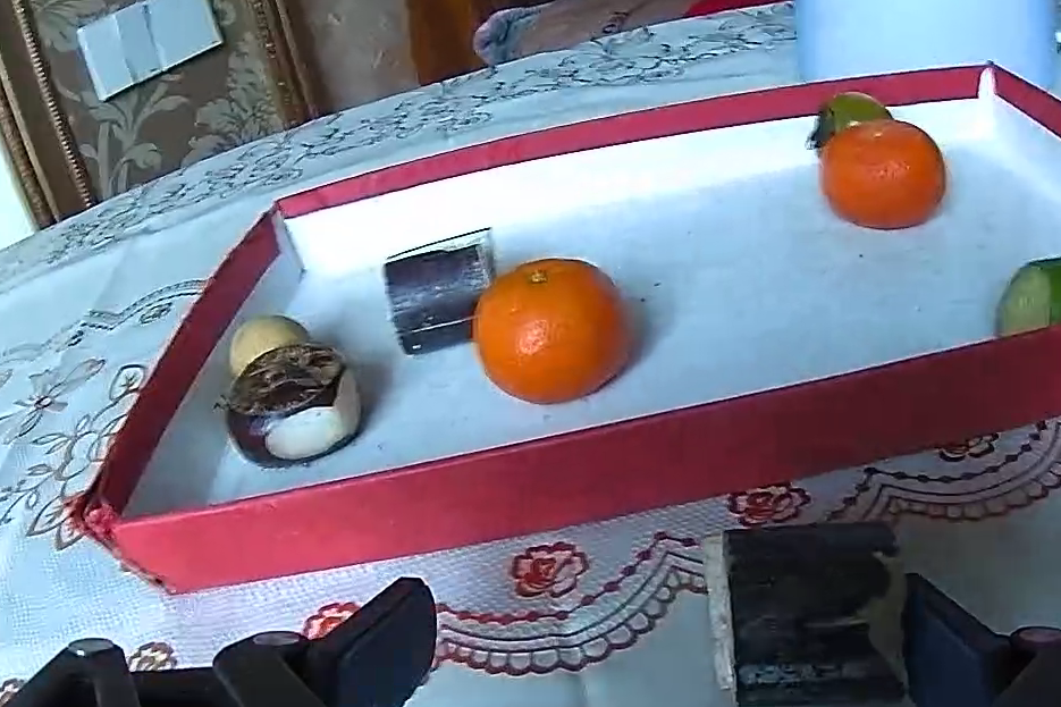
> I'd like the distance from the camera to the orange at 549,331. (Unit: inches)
about 8.6 inches
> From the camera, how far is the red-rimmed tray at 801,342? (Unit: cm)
about 24.1 centimeters
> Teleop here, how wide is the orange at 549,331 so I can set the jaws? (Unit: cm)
about 4.0 centimeters
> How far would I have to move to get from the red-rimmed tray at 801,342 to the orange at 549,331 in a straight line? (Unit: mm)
about 72 millimeters
